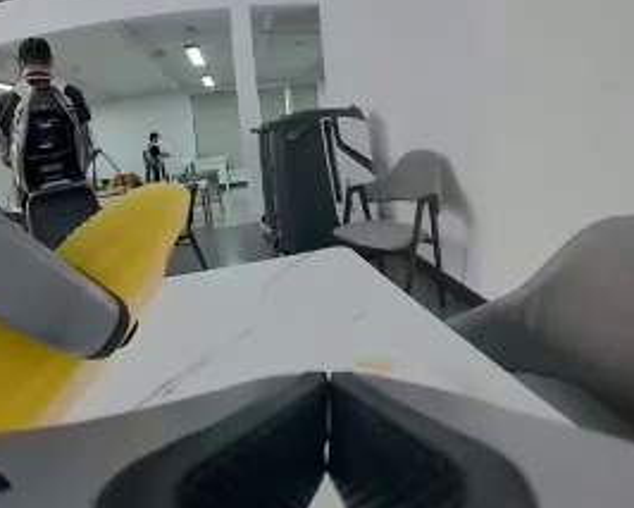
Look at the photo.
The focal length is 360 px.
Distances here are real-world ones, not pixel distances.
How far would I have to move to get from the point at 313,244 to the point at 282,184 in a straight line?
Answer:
Best guess: 43.6 centimetres.
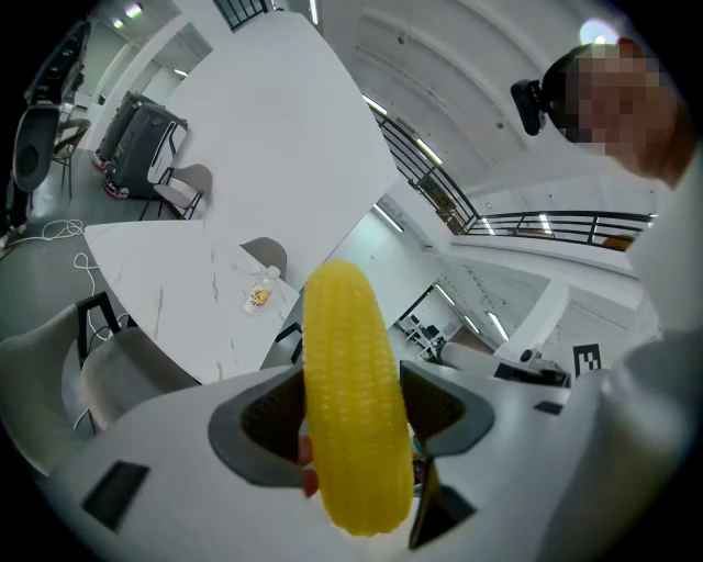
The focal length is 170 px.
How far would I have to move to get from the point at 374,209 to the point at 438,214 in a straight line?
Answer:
Best guess: 159.1 centimetres.
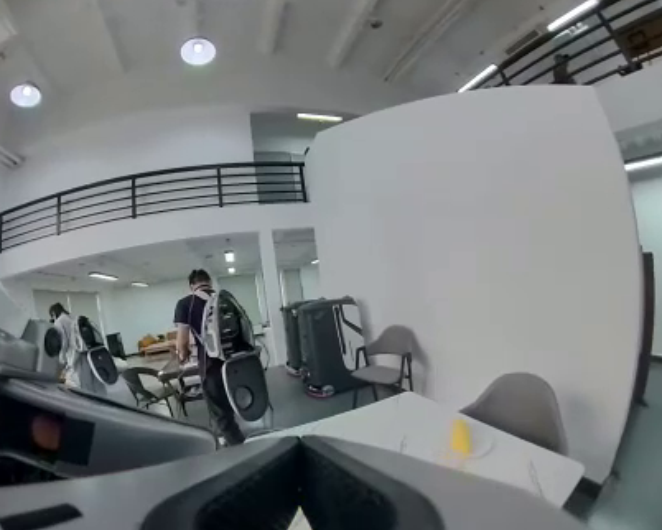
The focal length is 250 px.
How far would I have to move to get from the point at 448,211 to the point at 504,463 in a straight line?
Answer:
Best guess: 165.7 centimetres.
